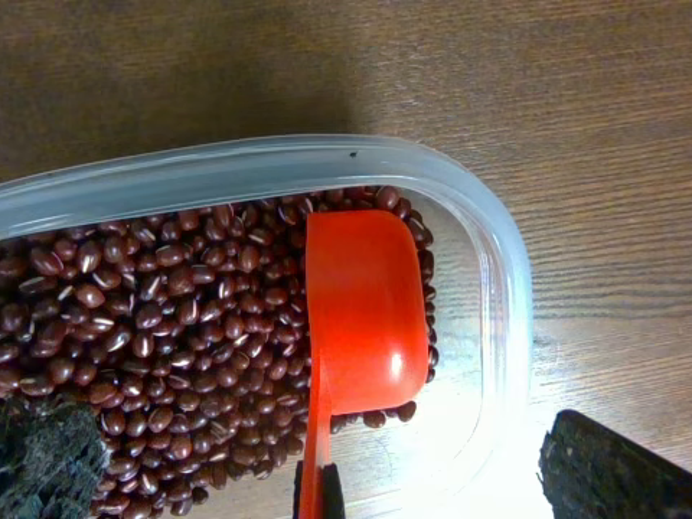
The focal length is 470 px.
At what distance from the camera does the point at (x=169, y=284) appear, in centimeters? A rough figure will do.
13 cm
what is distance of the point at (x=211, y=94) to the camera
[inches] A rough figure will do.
6 in
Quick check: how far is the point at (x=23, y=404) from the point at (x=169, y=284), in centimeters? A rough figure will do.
5 cm
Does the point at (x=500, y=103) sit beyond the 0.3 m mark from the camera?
no
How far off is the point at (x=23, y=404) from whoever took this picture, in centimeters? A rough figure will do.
12 cm
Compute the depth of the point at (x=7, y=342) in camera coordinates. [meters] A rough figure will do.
0.12 m
